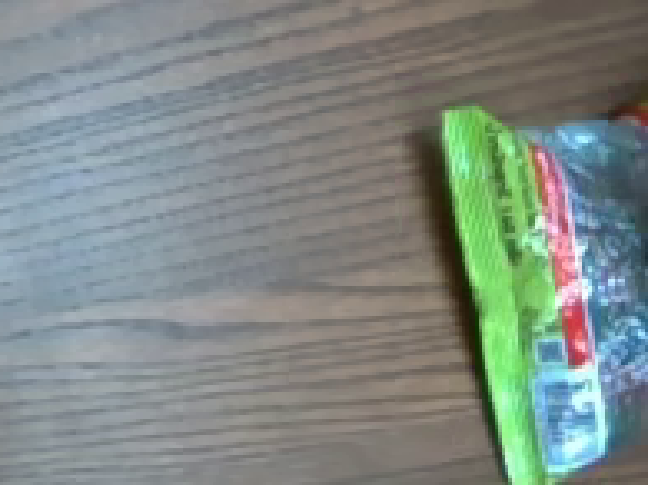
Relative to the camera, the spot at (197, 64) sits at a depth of 401 millimeters.
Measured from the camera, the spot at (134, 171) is 388 millimeters away.
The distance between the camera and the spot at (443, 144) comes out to 439 millimeters.
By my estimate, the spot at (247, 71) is 409 millimeters from the camera.
